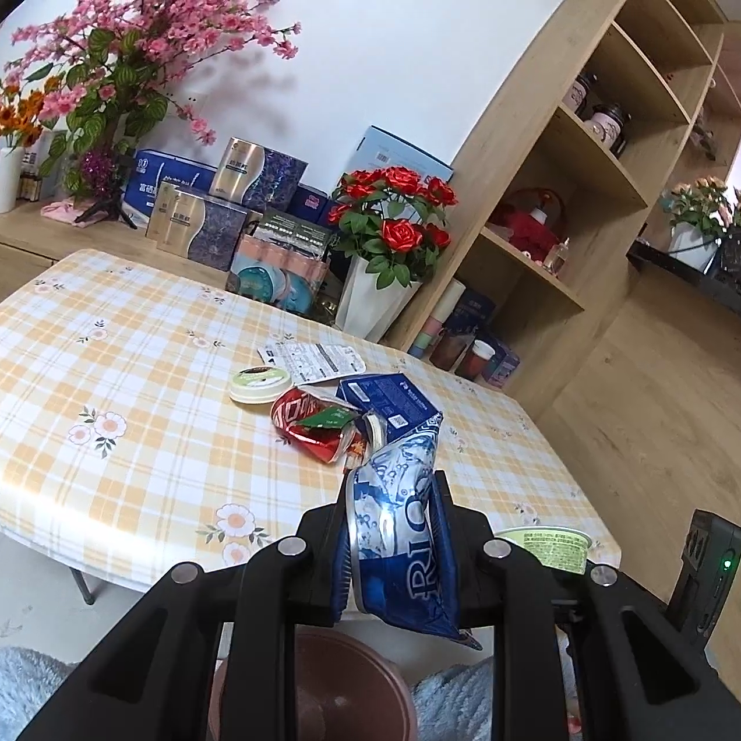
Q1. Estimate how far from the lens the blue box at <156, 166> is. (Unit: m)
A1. Close to 0.681 m.

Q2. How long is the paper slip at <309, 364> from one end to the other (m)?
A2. About 0.162 m, I think.

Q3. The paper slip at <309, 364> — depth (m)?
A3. Somewhere near 0.570 m.

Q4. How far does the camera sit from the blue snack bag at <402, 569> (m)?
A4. About 0.090 m.

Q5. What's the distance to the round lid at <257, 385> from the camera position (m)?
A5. It's about 0.419 m away.

